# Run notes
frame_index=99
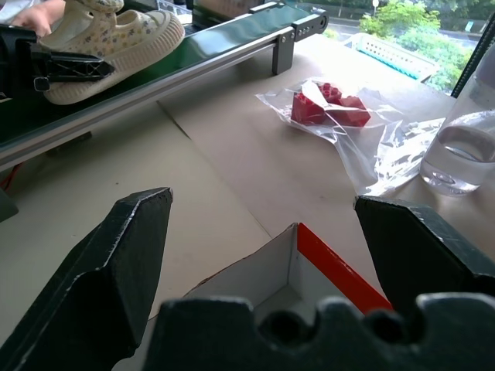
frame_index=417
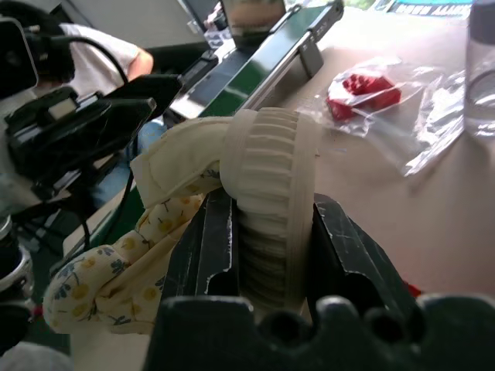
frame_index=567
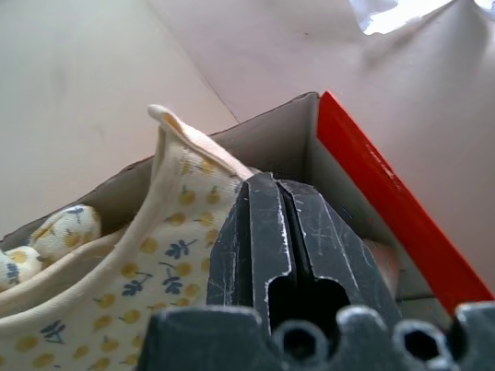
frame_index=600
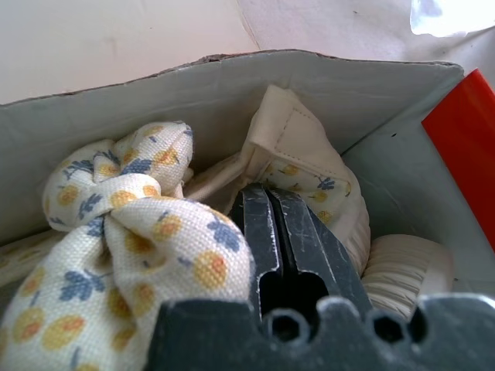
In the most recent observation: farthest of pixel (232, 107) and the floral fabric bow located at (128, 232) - pixel (232, 107)
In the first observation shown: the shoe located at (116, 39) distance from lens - 349 mm
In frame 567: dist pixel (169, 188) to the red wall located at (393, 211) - 74 mm
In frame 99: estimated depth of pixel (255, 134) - 391 mm
